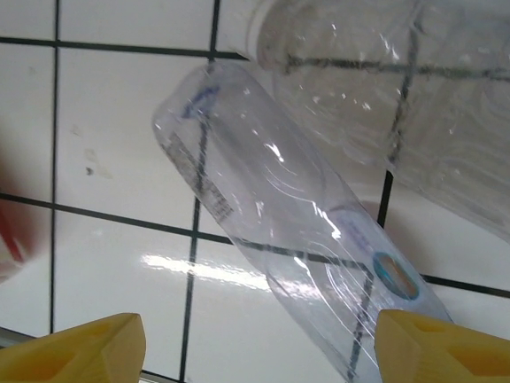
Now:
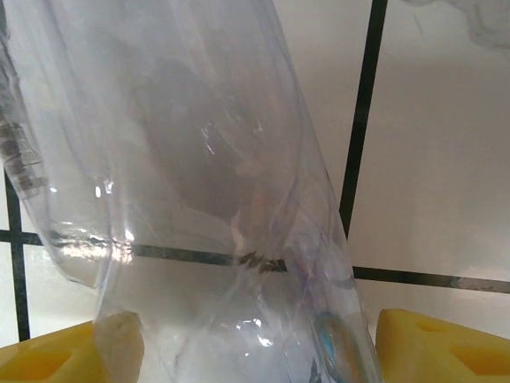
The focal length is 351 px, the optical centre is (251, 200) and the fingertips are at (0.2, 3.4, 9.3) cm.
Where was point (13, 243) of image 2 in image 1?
[193, 237]
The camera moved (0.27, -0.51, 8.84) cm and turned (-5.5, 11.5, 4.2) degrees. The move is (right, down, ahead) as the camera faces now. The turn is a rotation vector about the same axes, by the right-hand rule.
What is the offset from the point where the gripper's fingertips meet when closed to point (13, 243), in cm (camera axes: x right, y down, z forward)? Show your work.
Match in image 1: (193, 237)
Lens distortion: small
Corrected for the turn = (193, 237) rotated by (5.5, -11.5, -4.2) degrees = (120, 211)
Parallax in x = 120 - 13 = 107 px
Pixels from centre = 120 - 251 = -131 px
Depth = (focal length * move right - pixels from centre * move ahead) / parallax = (351 * 0.27 - (-131) * 8.84) / 107 = (94.77 - (-1158.04)) / 107 = 1252.81 / 107 = 11.7 cm
Right of the camera = (x - centre x) * depth / focal length = (13 - 251) * 11.7 / 351 = -7.9 cm
Down from the camera = (y - centre y) * depth / focal length = (243 - 200) * 11.7 / 351 = 1.4 cm
From the fingertips = (right, down, depth) - fingertips = (-7.9, 1.4, 11.7) - (0.2, 3.4, 9.3) = (-8.1, -2.0, 2.4) cm
Would the fingertips close on that exact spot? no
